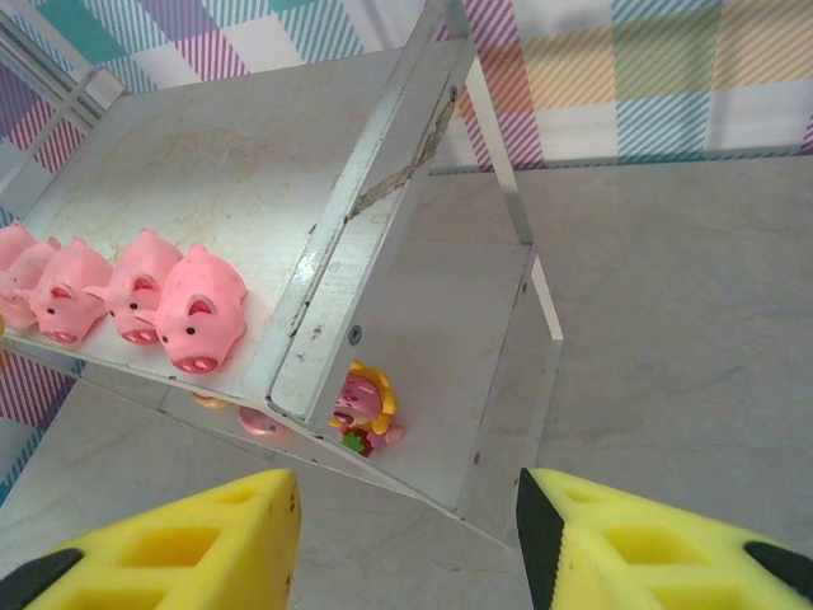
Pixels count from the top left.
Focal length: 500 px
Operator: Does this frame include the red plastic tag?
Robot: no
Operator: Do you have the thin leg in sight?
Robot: yes
